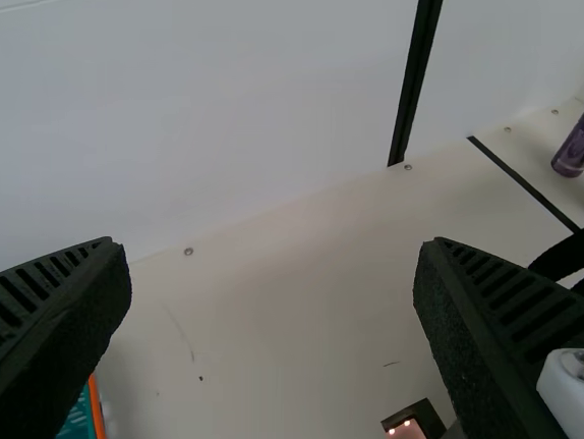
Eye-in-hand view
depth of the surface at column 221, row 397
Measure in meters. 0.522m
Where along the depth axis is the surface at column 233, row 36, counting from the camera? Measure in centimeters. 45.4cm
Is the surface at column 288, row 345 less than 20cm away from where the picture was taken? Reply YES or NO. NO
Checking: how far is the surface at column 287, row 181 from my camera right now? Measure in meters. 0.675m
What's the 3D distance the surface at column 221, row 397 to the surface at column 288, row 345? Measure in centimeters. 11.1cm
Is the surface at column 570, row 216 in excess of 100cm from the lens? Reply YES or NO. NO
